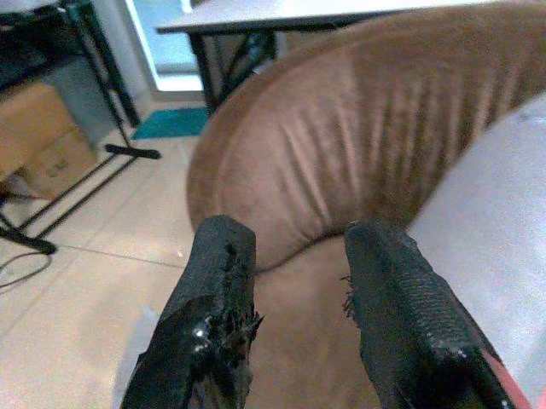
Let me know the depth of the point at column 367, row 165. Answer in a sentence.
The point at column 367, row 165 lies at roughly 0.593 metres from the camera.
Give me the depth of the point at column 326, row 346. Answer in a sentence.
The point at column 326, row 346 sits 0.475 metres from the camera.
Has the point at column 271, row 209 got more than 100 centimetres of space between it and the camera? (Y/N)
N.
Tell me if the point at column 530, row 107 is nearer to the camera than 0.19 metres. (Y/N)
N.
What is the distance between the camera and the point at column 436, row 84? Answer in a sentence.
Along the camera's viewing axis, the point at column 436, row 84 is 0.528 metres out.
